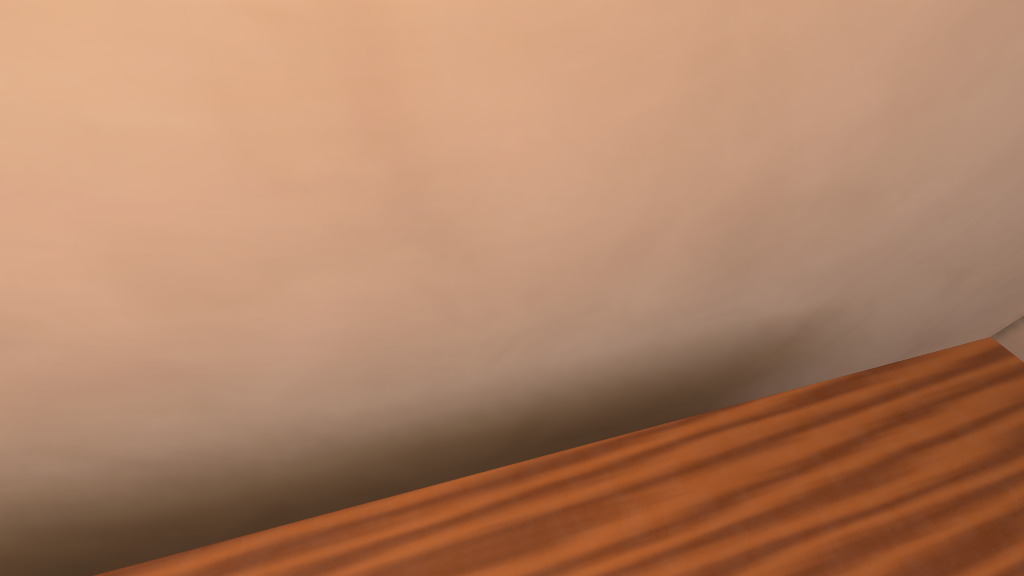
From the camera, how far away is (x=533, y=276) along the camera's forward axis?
0.74 metres

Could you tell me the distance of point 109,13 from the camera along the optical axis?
34.7 centimetres

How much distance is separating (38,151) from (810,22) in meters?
0.90

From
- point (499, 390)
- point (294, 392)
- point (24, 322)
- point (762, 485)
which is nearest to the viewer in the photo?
point (24, 322)

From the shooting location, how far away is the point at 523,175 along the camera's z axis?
0.57 metres

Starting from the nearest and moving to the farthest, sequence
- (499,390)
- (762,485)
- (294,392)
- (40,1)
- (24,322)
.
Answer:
(40,1), (24,322), (762,485), (294,392), (499,390)

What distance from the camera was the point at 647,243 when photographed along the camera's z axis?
2.478 feet

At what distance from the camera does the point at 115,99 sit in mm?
391

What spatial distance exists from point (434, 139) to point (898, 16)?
65.2 centimetres

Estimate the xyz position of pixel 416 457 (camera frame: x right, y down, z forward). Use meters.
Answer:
(-0.283, 0.502, 1.189)

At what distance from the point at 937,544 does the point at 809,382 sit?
1.19 meters

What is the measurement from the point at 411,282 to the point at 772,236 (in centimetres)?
74.4

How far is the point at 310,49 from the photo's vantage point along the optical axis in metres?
0.40

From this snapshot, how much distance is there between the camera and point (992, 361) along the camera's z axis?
872 millimetres

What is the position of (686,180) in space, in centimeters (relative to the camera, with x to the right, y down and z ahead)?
(28.9, -17.8, 66.5)

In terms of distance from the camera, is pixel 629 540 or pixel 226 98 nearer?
pixel 226 98

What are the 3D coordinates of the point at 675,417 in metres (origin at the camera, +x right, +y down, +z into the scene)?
(0.631, 0.500, 1.548)

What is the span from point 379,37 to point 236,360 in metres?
0.59

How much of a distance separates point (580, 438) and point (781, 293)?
2.630ft

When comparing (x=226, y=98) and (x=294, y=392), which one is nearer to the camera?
(x=226, y=98)

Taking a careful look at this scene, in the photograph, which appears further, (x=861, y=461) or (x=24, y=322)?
(x=861, y=461)

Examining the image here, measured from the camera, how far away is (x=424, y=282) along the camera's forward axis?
0.68 metres

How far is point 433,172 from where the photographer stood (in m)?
0.54
